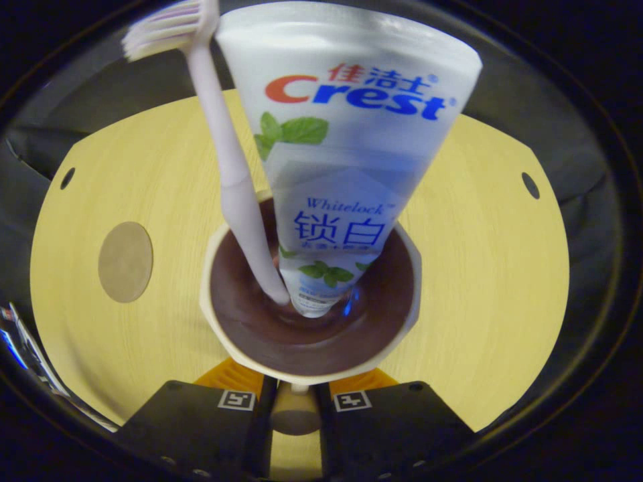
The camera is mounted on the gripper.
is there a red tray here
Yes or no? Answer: No
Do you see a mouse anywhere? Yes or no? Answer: No
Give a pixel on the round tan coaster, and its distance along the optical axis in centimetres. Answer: <125, 261>, 14.3 cm
